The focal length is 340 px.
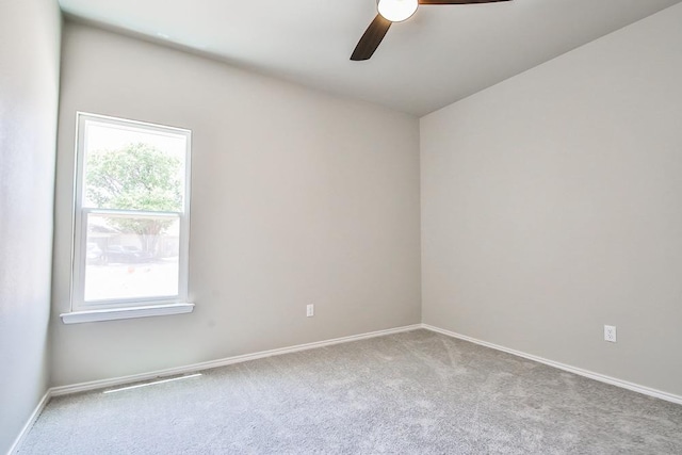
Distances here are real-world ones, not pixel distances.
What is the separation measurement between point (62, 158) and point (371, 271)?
113 inches

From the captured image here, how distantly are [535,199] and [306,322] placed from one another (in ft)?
7.96

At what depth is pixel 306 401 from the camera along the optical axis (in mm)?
2219

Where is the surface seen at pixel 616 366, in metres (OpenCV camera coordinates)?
(2.02, 1.02, 2.48)

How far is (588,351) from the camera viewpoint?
2.64 m

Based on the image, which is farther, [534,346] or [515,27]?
[534,346]

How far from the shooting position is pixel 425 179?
4.19 metres

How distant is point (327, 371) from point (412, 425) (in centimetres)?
96

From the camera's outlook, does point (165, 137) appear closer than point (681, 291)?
No

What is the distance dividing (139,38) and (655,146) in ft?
12.6

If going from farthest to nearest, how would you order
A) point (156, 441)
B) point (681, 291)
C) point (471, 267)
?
point (471, 267), point (681, 291), point (156, 441)

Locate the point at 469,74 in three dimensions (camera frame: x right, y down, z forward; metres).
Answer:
(1.21, -1.44, 3.19)

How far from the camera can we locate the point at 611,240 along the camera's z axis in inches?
100.0

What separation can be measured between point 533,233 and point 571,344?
37.7 inches

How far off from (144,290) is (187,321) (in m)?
0.41

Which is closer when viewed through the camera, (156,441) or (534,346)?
(156,441)

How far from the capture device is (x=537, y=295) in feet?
9.87

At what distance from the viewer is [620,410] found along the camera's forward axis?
2088 millimetres

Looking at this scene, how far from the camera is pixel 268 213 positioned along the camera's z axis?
3.16 metres

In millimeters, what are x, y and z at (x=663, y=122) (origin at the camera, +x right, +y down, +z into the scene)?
(2201, -720, 2311)

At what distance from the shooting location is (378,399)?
88.4 inches

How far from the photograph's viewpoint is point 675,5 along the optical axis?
225 cm

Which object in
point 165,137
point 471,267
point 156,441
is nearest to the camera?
point 156,441
